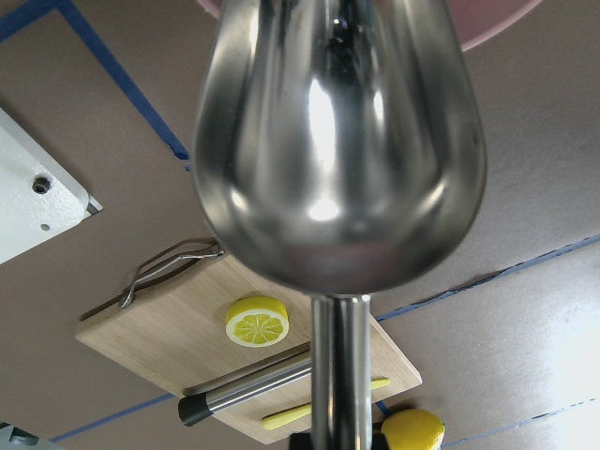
Q1. What distance is there between the spot at pixel (273, 361) and the spot at pixel (234, 156), in m? Return JSON.
A1. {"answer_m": 0.409}

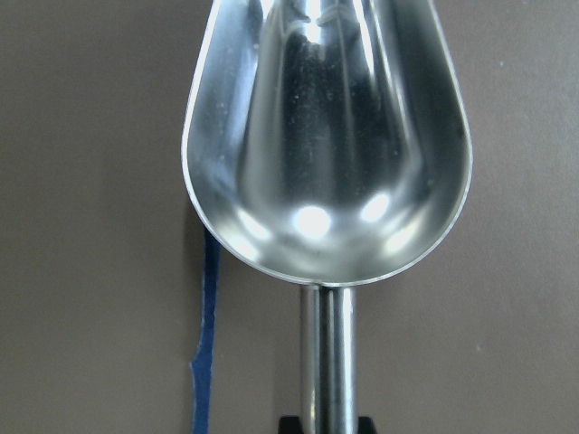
Q2. What distance is there between the spot at pixel (423, 276) and the spot at pixel (349, 290), in m? Return JSON.
A2. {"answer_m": 0.052}

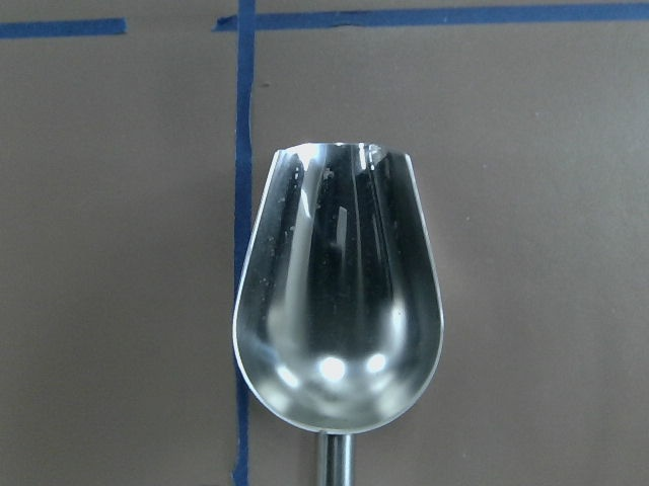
Q3. What distance is there between the spot at pixel (222, 423) and the spot at pixel (163, 336), in m? Return JSON.
A3. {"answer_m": 0.059}

